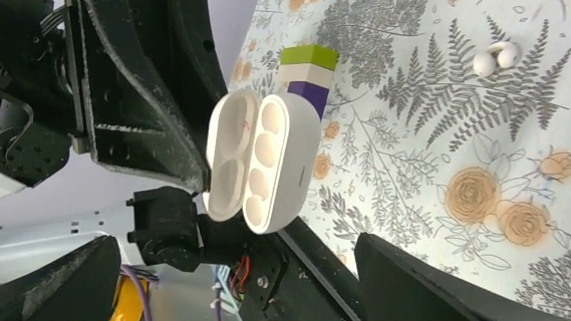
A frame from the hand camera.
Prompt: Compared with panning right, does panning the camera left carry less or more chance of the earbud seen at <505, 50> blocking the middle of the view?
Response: less

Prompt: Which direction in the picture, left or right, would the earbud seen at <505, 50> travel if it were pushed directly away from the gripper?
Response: right

